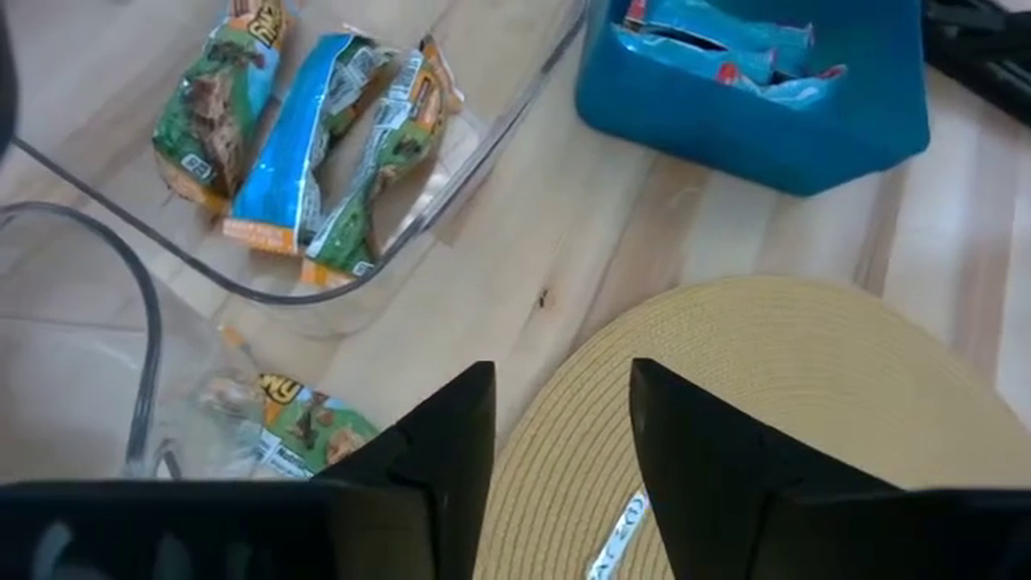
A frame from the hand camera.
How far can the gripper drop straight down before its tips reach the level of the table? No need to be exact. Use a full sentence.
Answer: The tool tip's height over the table is 0.14m.
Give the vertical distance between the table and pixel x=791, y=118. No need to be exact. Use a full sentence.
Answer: Pixel x=791, y=118 is 0.06m above the table.
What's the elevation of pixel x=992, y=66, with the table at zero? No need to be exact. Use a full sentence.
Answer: Relative to the table, the height of pixel x=992, y=66 is 0.02m.
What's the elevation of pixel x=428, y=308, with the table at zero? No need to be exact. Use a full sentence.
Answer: Measured up from the table, pixel x=428, y=308 is at 0.00m.
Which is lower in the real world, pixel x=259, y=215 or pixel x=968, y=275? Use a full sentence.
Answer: The one that's lower is pixel x=968, y=275.
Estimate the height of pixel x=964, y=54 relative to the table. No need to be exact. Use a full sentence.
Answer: Pixel x=964, y=54 is 0.02m above the table.
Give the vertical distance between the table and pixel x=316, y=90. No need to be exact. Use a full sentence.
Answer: Pixel x=316, y=90 is 0.03m above the table.
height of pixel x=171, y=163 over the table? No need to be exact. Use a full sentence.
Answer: Relative to the table, the height of pixel x=171, y=163 is 0.03m.
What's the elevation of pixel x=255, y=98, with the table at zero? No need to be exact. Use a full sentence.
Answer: Pixel x=255, y=98 is 0.02m above the table.
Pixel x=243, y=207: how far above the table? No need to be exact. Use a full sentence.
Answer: Pixel x=243, y=207 is 0.03m above the table.
